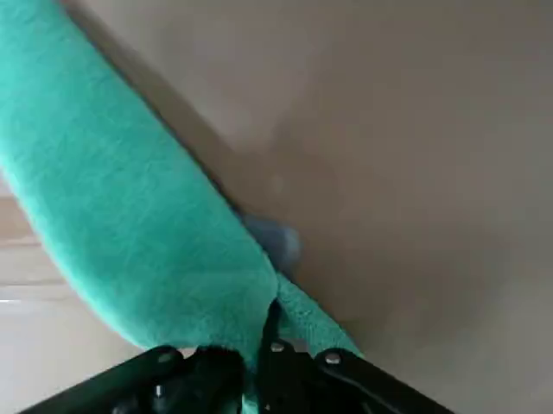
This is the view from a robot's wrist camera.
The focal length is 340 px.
Give the 3D distance separating the cloth @ x=148, y=233 and the point at x=73, y=143. Use centimeters. Round it. Return JSON. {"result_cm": 5}
The cloth @ x=148, y=233 or the point at x=350, y=32: which one is nearer the camera? Return JSON. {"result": "point at x=350, y=32"}
Report the depth value at the point at x=37, y=305. Use centimeters. Round it. Return JSON. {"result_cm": 21}
In this picture, how far from the camera is the point at x=223, y=148? Use centimeters. Round it. Return JSON. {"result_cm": 14}
Tell me the distance from the camera to the point at x=73, y=143. Use centimeters. Round it. Return JSON. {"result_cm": 13}
Estimate the camera's range to the point at x=433, y=308. Use centimeters. Round it. Return JSON. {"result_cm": 18}
How much distance separates the camera from the point at x=79, y=330? Use centimeters. Round it. Return JSON. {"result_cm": 21}
How far is the point at x=37, y=305 away from the point at x=350, y=32? Use centimeters. Round it. Return JSON. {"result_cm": 23}
